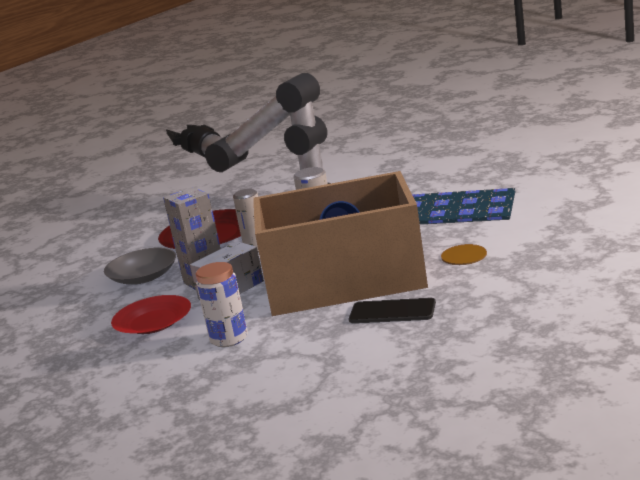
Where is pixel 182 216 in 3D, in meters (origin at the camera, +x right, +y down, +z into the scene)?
(-0.272, -0.046, 1.996)

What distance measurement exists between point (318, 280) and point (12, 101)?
2.61 meters

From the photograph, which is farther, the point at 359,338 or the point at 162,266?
the point at 162,266

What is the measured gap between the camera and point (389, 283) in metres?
1.90

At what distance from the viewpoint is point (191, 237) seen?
2019mm

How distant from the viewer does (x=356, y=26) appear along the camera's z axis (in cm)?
434.9

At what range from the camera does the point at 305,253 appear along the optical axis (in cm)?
186.0

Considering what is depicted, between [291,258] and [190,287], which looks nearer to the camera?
[291,258]

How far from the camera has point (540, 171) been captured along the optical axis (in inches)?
93.50

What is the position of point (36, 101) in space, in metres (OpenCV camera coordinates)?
(-1.126, -0.550, 4.011)

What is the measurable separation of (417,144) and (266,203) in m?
0.81

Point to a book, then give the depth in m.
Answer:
(465, 206), 2.226 m

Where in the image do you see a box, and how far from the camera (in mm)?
(191,228), 2014 mm

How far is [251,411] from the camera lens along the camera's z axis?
1.60 m

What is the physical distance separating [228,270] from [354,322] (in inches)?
9.69

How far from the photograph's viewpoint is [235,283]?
1793mm

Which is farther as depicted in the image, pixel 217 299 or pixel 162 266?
pixel 162 266

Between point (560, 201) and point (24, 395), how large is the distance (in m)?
1.18

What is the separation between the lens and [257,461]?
58.01 inches
